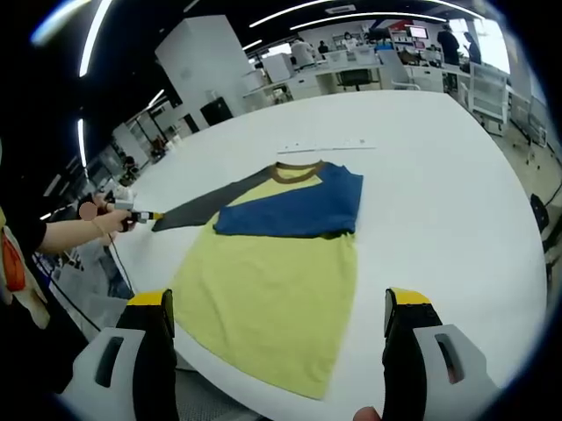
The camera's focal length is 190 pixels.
Is the yellow T-shirt at pixel (272, 295) more in the foreground than the thin white strip at pixel (327, 144)? Answer yes or no.
=> Yes.
Can you tell me which is farther away, pixel (218, 137) or pixel (131, 139)?
=> Pixel (131, 139).
Need depth of pixel (257, 212) from the camera. Measure in millimetres.
=> ~393mm.
